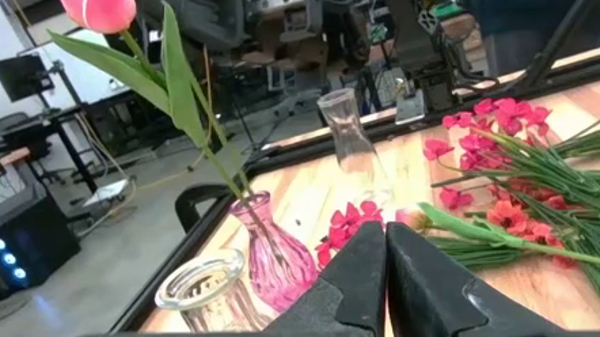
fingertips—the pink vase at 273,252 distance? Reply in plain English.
It's 29.5 cm.
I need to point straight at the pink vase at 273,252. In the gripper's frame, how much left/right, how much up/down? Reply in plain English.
You'd move 7.2 cm to the left and 14.8 cm down.
